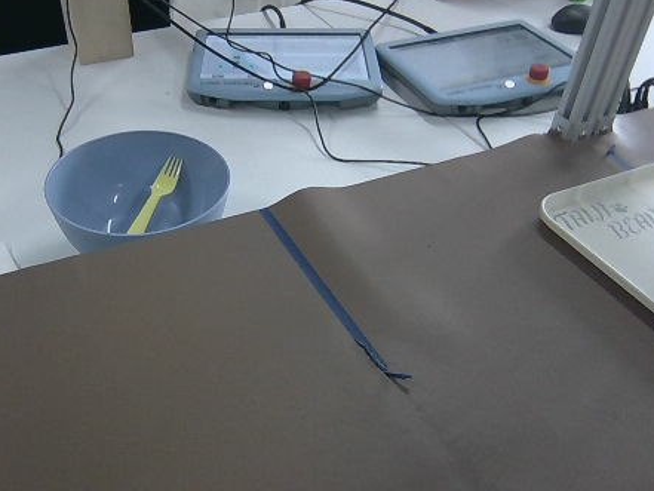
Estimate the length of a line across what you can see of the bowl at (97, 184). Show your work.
Real span ≈ 19.3 cm
Edges: (50, 205), (224, 162)
Span in the image = √((224 - 50)² + (205 - 162)²) = 179 px
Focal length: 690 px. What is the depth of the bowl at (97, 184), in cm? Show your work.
Depth = focal length · real span / span in the image = 690 · 19.3 / 179 = 74.4 cm
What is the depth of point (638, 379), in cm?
53.1
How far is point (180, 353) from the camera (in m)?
0.545
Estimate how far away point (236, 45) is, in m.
1.116
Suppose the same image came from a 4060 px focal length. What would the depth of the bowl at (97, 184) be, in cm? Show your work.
Depth = focal length · real span / span in the image = 4060 · 19.3 / 179 = 437.8 cm
